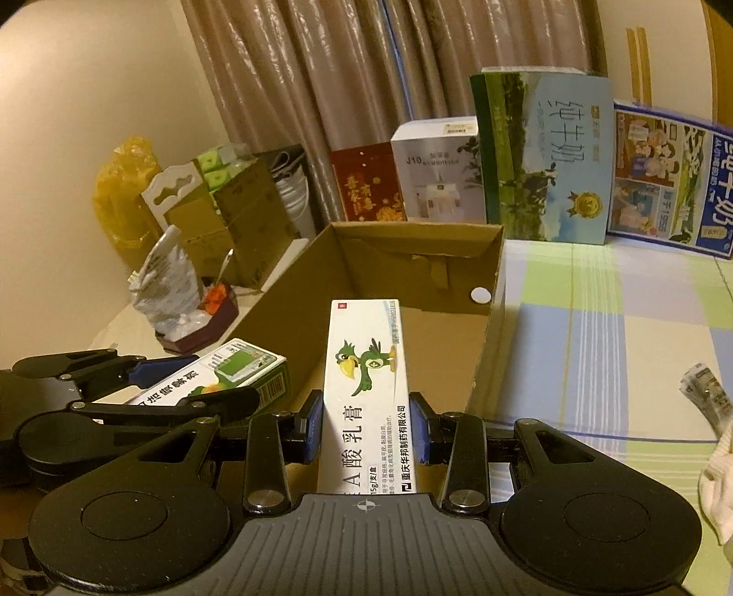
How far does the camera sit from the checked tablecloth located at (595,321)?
~359 millimeters
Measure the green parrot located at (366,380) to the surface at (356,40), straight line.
~1486 millimeters
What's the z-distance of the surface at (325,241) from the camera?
~407 millimeters
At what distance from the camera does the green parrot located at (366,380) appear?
~143 millimeters
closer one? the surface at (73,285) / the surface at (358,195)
the surface at (358,195)
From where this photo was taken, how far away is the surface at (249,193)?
~1155 millimeters
